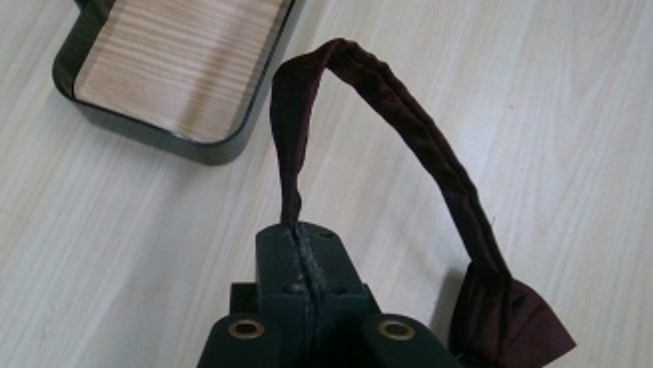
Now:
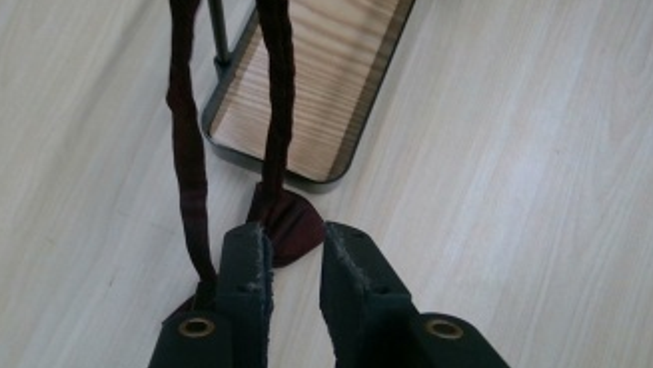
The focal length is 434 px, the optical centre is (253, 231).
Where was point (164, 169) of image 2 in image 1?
[19, 138]
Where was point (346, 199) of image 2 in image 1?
[252, 169]
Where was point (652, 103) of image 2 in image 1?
[619, 47]
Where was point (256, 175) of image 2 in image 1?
[135, 142]
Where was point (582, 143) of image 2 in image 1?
[540, 95]
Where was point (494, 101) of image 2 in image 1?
[433, 47]
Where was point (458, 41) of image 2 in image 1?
out of view
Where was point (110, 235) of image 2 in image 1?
out of view
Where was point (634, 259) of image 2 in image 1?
[608, 235]
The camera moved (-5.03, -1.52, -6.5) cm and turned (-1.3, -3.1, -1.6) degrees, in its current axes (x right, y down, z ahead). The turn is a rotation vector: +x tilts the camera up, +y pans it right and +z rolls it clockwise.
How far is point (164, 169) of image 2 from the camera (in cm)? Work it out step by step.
Match in image 1: (19, 138)
Lens distortion: small
Without the rotation = (19, 138) rotated by (1.3, 3.1, 1.6) degrees = (50, 124)
Disparity in x = 50 - 164 = -114 px
Pixels from centre = 50 - 253 = -203 px
Depth = (focal length * move right - pixels from centre * move ahead) / disparity = (434 * (-5.03) - (-203) * (-6.5)) / (-114) = (-2183.02 - 1319.5) / (-114) = -3502.52 / (-114) = 30.7 cm
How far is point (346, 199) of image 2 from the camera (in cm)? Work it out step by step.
Match in image 1: (252, 169)
Lens distortion: small
Without the rotation = (252, 169) rotated by (1.3, 3.1, 1.6) degrees = (277, 159)
Disparity in x = 277 - 346 = -69 px
Pixels from centre = 277 - 253 = 24 px
Depth = (focal length * move right - pixels from centre * move ahead) / disparity = (434 * (-5.03) - 24 * (-6.5)) / (-69) = (-2183.02 - (-156)) / (-69) = -2027.02 / (-69) = 29.4 cm
